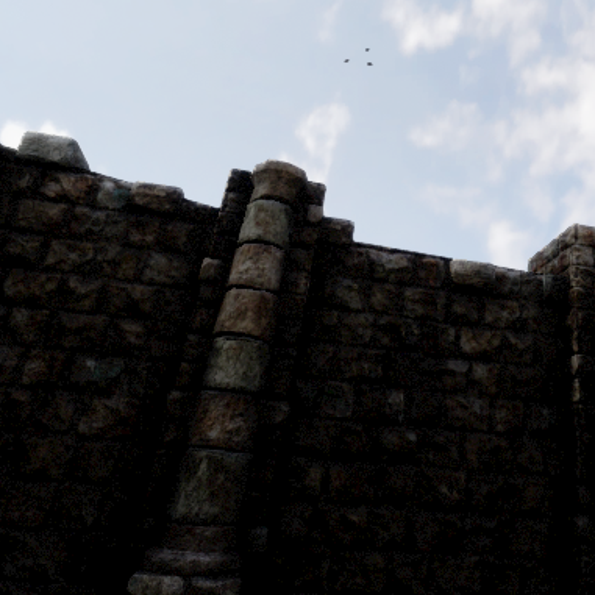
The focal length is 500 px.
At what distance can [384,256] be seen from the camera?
691cm

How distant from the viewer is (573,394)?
6.16 meters

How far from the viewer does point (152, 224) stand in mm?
6826

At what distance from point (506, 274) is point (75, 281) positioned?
5725mm

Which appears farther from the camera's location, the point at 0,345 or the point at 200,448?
the point at 0,345

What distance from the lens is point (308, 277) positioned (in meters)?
6.44

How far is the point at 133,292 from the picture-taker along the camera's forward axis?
649 centimetres

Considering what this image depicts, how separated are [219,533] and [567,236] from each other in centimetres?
613

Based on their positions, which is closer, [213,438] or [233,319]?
[213,438]

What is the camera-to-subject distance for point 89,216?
6794 mm

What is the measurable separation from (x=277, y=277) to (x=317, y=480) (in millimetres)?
2467

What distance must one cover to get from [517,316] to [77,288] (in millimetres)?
5768

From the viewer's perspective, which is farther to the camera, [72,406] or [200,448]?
[72,406]

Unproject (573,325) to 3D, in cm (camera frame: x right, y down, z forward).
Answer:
(380, 38, 646)

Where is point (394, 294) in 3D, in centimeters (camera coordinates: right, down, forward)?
(134, -4, 672)

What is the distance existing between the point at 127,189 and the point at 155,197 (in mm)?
417

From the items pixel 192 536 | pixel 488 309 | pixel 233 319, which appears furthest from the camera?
pixel 488 309

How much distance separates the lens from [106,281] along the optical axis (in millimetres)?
6513

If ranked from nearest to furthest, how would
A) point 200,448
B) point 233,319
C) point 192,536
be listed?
point 192,536 → point 200,448 → point 233,319

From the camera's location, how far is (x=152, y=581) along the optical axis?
4701mm

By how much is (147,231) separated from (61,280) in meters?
1.16

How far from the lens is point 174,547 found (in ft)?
16.4

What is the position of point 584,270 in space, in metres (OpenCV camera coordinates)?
(4.11, -0.38, 6.71)
